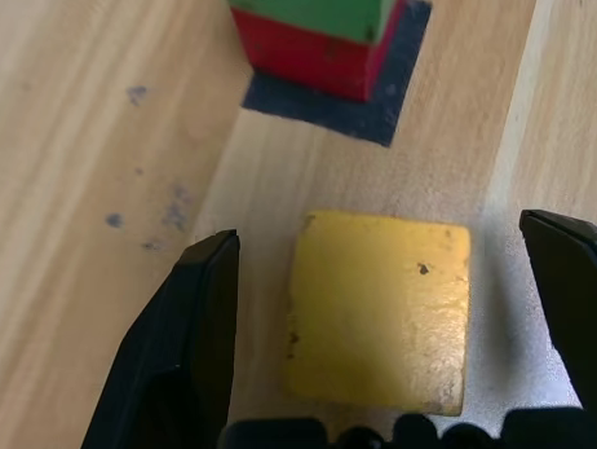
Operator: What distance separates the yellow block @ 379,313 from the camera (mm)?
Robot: Approximately 104 mm
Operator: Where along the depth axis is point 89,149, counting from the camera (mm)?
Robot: Approximately 160 mm
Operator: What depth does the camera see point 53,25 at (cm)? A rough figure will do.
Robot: Approximately 17 cm
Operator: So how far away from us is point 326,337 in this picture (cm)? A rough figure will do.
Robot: Approximately 10 cm
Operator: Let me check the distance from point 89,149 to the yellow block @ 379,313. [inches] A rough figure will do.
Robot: Approximately 4 in
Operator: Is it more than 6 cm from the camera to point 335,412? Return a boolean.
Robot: True
